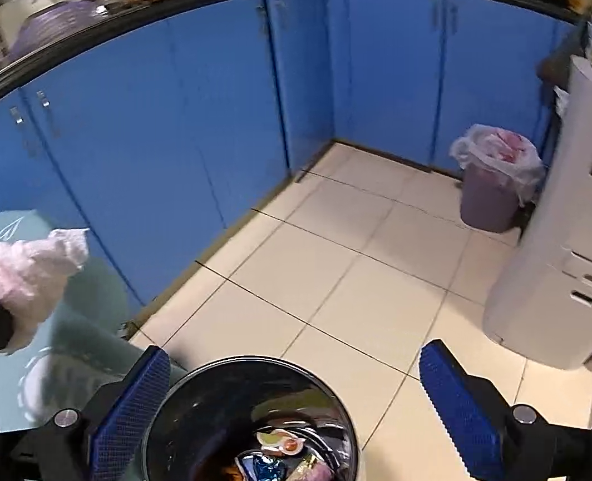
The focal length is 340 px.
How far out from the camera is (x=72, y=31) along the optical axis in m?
0.581

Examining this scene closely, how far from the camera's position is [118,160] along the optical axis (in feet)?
2.275

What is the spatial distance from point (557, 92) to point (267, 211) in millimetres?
1038

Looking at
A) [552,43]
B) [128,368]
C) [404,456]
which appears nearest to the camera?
[128,368]

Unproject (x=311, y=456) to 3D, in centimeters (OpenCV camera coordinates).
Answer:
(2.5, 33.1, 45.1)

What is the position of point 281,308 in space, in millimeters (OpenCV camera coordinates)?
(-41, 189, 935)

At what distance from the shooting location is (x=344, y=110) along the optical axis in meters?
1.380

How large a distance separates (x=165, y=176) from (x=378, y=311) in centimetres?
67.2

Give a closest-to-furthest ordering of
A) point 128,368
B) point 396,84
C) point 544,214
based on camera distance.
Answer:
point 128,368
point 544,214
point 396,84

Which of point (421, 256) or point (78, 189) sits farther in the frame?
point (421, 256)

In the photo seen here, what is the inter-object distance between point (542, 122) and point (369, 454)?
112.8 cm

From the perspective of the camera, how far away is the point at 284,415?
0.472 meters

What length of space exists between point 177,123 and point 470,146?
844 millimetres

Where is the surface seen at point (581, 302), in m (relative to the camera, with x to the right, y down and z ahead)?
(0.622, 0.127, 0.543)

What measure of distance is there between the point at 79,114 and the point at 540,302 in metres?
1.075

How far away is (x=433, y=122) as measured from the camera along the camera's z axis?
3.816 ft

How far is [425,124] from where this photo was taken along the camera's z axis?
119.2 cm

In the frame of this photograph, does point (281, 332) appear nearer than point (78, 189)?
No

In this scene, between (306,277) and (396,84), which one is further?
(396,84)

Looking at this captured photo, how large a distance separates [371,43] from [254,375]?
3.892ft

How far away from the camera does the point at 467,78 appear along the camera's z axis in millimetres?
969

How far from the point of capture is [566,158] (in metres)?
0.453

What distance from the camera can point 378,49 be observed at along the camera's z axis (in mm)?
1095
